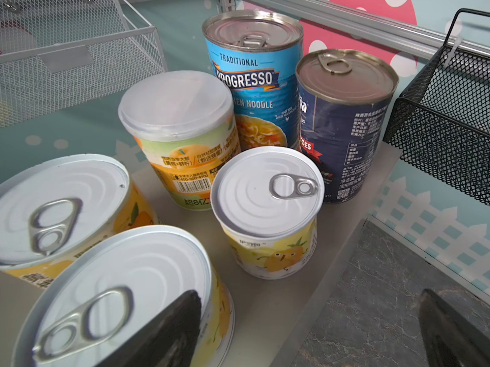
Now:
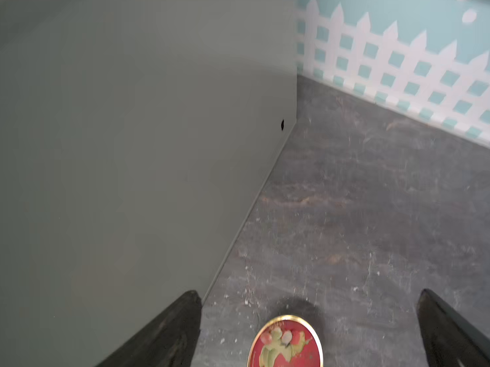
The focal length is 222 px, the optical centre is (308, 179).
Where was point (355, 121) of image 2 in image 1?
[404, 279]
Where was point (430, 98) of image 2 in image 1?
[486, 275]
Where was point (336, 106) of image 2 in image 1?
[387, 256]
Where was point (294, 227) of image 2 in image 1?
out of view
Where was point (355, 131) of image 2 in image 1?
[403, 292]
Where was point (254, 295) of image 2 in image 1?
out of view
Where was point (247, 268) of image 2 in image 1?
out of view
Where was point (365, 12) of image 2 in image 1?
[427, 190]
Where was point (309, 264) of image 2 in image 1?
out of view
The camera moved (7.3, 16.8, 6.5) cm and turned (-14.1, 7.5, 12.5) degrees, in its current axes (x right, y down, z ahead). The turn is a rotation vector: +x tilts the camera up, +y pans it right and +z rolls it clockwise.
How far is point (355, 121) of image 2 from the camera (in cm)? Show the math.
Match in image 1: (404, 279)
Lens distortion: small, but non-square pixels can throw off triangulation
Depth by eye ≈ 52.8 cm
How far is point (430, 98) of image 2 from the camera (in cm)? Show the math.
Match in image 1: (486, 275)
Lens distortion: small, but non-square pixels can throw off triangulation
Depth by eye ≈ 53.5 cm
